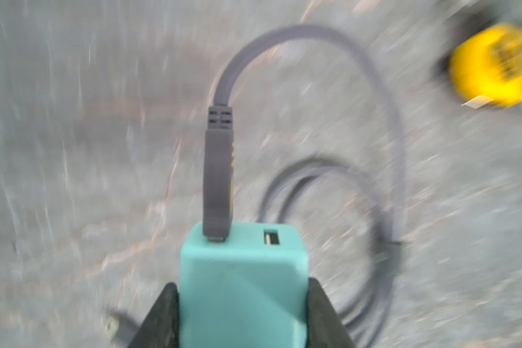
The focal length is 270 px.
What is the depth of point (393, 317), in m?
0.21
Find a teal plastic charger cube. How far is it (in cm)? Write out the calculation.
Location: (243, 288)
Opposite edges: (179, 306), (306, 310)
Span in the image = √((306 − 179)² + (310 − 306)²) = 127 px
Physical span ≈ 3.8 cm
Distance = focal length × physical span / span in the image = 270 × 3.8 / 127 = 8.1 cm
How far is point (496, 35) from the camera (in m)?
0.23
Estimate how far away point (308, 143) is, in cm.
21.7
